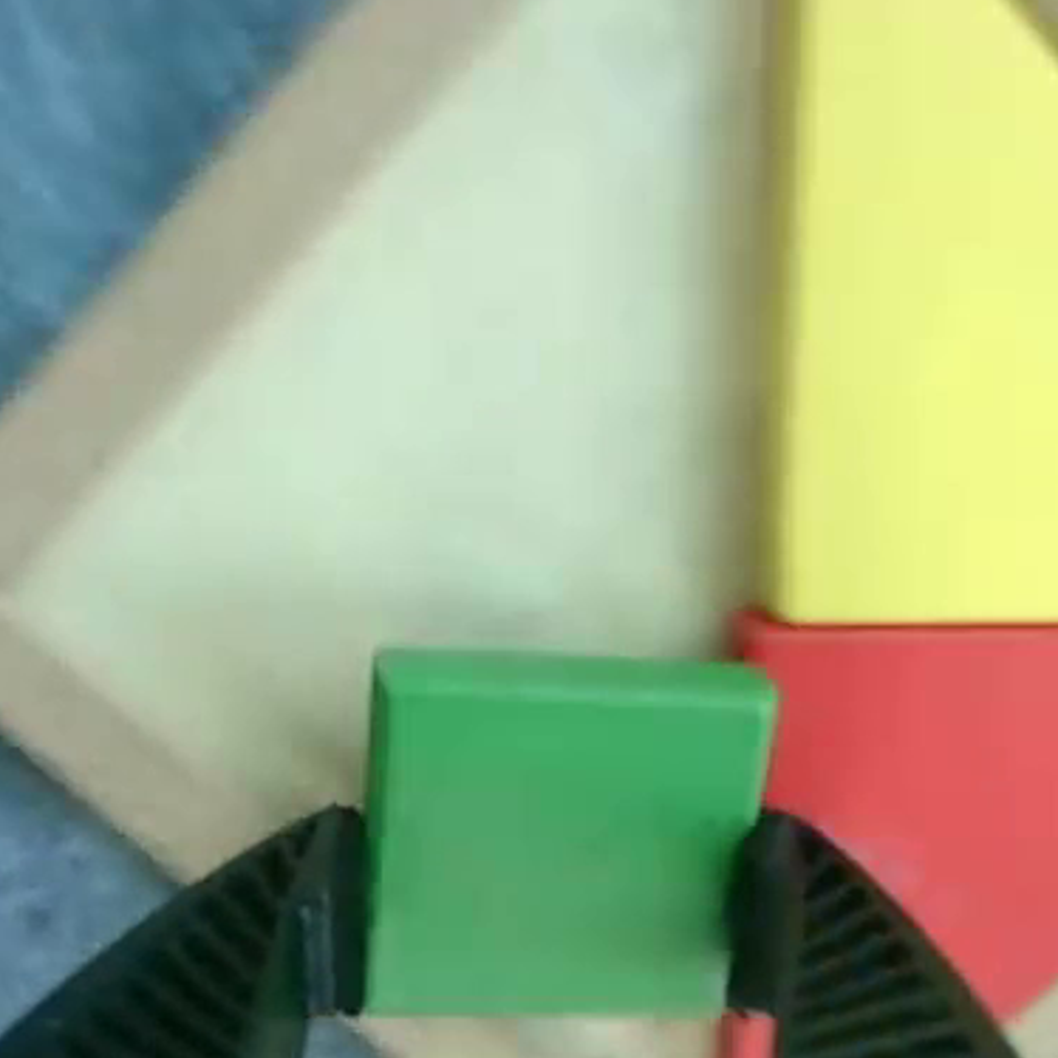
Question: Locate the yellow triangle at (1022, 326) first; is the green square on its left or right side in the image?
Answer: left

Question: Hey, how would you shift the red triangle at (1039, 779) so it ends up where the yellow triangle at (1022, 326) is? Use the camera's left/right, up/down and forward/back.
Answer: left 0.6 centimeters / up 4.1 centimeters / back 1.0 centimeters

Question: Quick one: in the image, is the green square down or up from the yellow triangle at (1022, 326)?
Answer: down

Question: Please say whether the green square is too wide for gripper fingers that open to 8 centimeters. Write 1 for yes and 0 for no.
Answer: 0

